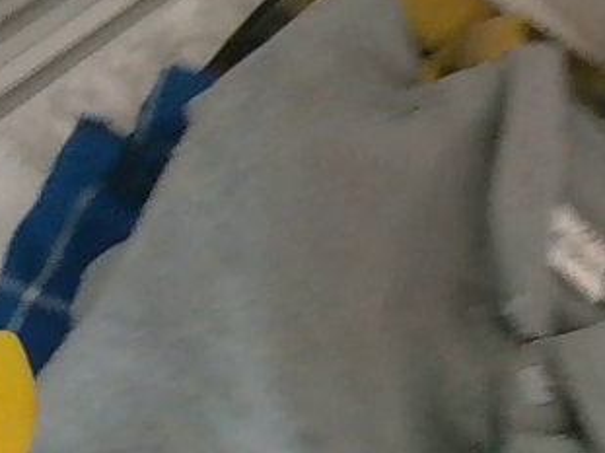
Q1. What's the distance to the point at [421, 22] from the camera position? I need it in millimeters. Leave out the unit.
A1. 342

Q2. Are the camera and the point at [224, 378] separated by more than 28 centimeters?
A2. No.

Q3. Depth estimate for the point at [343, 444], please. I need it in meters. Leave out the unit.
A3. 0.219

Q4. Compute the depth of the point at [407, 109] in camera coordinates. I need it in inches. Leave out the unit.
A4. 9.3

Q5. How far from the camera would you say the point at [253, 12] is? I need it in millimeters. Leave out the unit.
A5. 335

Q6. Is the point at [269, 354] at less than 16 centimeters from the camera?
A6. No.

